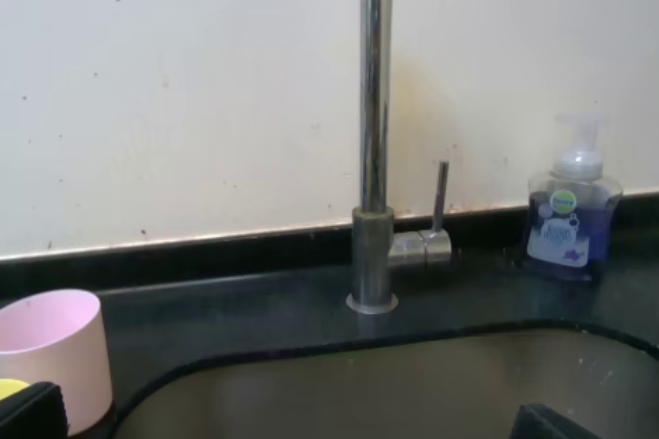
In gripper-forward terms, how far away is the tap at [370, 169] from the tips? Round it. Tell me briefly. 36cm along the approach axis.
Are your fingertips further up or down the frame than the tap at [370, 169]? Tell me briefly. In the frame, the fingertips appear further down.
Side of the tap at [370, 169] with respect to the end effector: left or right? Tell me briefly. Hmm, right.
